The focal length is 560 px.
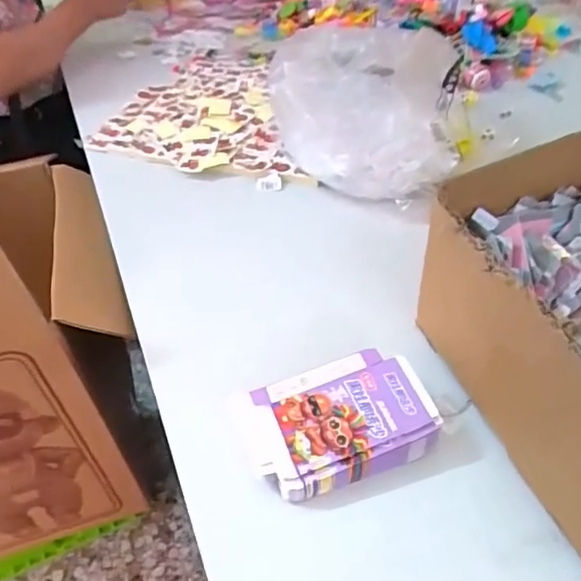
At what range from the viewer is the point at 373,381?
18.13 inches

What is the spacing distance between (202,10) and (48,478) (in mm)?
865

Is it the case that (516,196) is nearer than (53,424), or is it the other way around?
(516,196)

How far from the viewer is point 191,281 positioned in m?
0.853

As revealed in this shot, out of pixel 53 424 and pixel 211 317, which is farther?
pixel 211 317

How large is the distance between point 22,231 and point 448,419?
0.807m

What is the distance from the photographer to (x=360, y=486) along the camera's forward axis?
436mm

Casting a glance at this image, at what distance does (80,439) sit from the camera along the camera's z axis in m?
0.753

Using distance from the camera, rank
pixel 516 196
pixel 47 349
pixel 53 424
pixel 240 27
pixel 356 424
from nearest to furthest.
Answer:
pixel 356 424 < pixel 516 196 < pixel 47 349 < pixel 53 424 < pixel 240 27

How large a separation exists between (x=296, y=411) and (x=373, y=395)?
2.49 inches

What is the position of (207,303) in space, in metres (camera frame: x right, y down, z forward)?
(-0.128, 0.019, 0.863)

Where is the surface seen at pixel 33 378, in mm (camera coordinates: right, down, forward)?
(-295, 101, 642)

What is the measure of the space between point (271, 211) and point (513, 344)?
436 mm

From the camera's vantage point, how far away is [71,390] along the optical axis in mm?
686

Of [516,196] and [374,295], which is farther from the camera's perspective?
[374,295]

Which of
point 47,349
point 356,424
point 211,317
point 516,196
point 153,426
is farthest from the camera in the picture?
point 153,426

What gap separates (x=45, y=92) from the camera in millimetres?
1003

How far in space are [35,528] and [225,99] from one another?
71.8cm

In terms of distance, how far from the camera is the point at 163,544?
1.061 m

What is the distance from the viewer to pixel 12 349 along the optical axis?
1.953 ft

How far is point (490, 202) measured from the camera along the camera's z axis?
477 mm

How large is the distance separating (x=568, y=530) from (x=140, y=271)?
64.8cm

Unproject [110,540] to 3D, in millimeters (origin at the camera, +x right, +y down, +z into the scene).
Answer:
(-345, 480, 1072)
